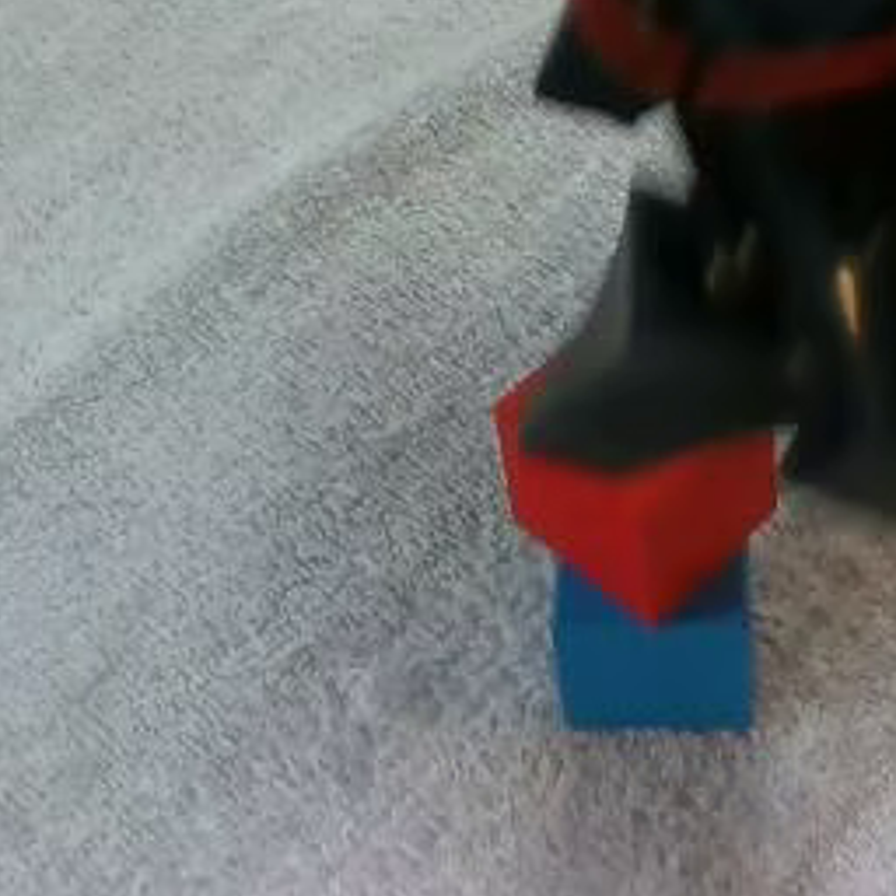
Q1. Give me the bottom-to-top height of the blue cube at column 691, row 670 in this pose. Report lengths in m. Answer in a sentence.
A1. As it sits, the blue cube at column 691, row 670 is 0.040 m tall.

